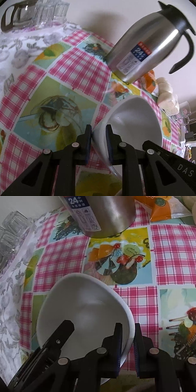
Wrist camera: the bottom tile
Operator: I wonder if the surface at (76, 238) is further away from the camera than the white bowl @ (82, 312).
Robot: yes
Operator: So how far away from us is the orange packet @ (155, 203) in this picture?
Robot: Roughly 6.3 in.
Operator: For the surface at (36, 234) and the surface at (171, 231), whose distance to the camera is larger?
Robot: the surface at (36, 234)
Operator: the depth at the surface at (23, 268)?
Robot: Somewhere near 11.9 in.
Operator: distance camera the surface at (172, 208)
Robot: It's roughly 6.2 in from the lens.
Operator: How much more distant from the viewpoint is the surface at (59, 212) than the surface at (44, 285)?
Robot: The surface at (59, 212) is 2.9 in farther back.
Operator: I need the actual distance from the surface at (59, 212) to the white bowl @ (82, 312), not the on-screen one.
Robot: Roughly 12.9 in in a straight line.
